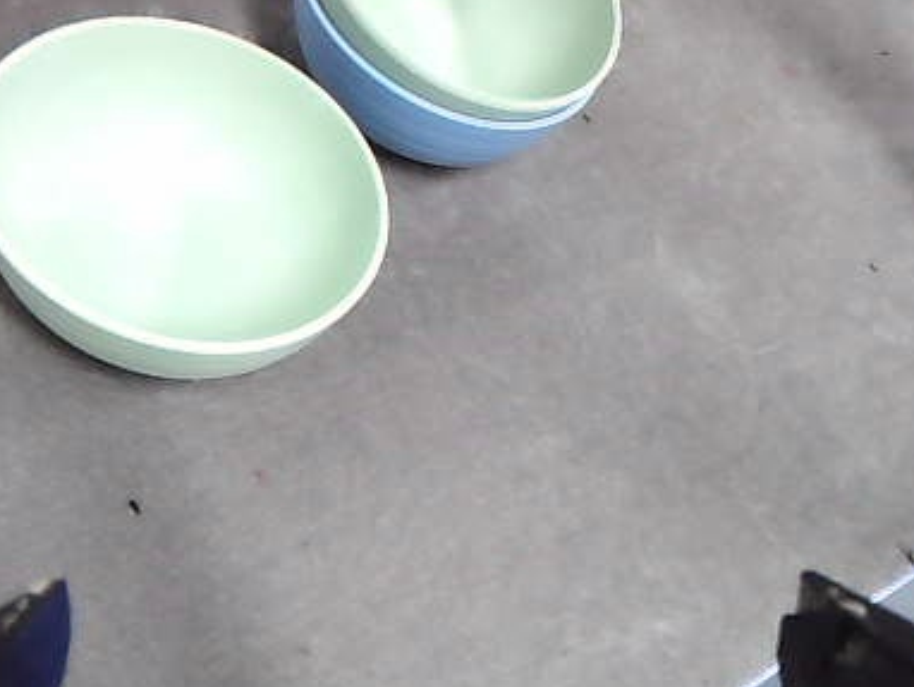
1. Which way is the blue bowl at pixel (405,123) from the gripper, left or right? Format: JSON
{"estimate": "left"}
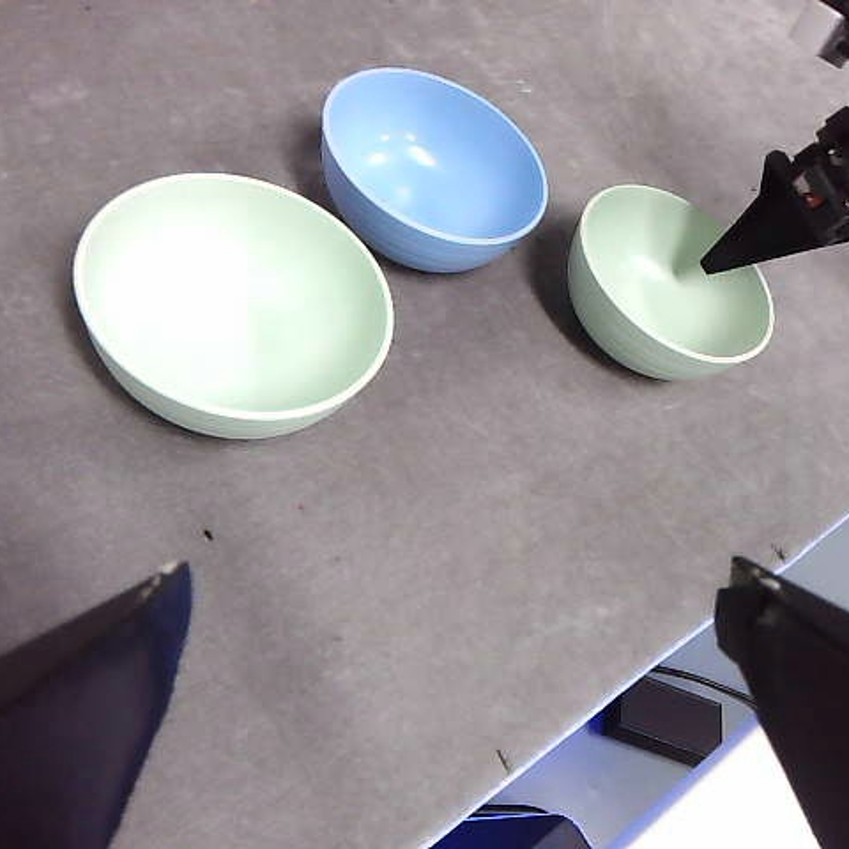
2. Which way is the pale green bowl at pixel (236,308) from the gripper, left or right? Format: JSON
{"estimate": "left"}
